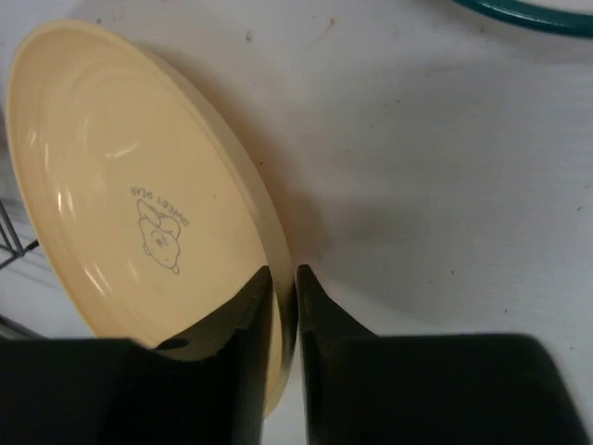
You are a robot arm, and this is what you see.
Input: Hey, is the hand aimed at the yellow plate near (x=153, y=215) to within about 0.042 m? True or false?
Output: False.
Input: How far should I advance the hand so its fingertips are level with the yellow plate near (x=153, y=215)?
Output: 0.046 m.
